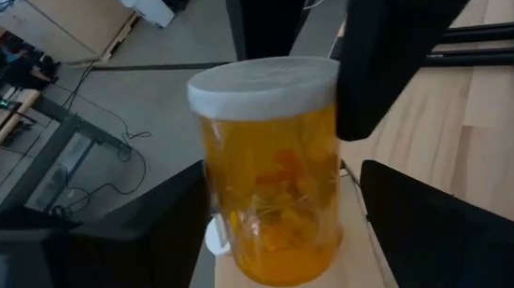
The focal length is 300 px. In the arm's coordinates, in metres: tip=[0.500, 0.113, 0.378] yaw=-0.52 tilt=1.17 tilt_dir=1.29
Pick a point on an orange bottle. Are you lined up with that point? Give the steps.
Orange bottle: pixel (273, 186)
Going straight down, the gripper lands at: (293, 176)
Offset right in the picture ≈ 0.006 m, after correcting for the viewing angle (in raw pixels, the point is left of the landing spot)
Offset up in the picture ≈ -0.020 m
Picture right, in the arm's axes = (cos(yaw), sin(yaw)) = (cos(-0.52), sin(-0.52)) = (0.868, -0.497)
Picture up, in the arm's axes = (-sin(yaw), cos(yaw)) = (0.497, 0.868)
Move = offset right × picture right + offset up × picture up = 0.006 × (0.868, -0.497) + (-0.020) × (0.497, 0.868) = (-0.005, -0.020) m
New position = tip + move = (0.500, 0.113) + (-0.005, -0.020) = (0.495, 0.093) m
Distance to move = √((-0.005)² + (-0.020)²) = 0.021 m
Lined up (within 0.02 m)? 0.021 ≥ 0.02, so no
